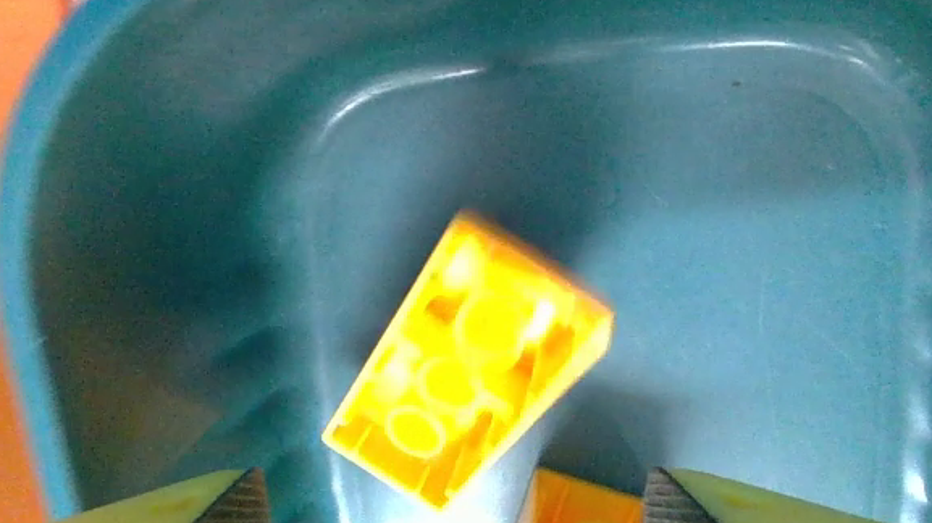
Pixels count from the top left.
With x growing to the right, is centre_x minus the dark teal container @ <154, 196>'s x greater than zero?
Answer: yes
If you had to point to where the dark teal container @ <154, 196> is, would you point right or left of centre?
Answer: left
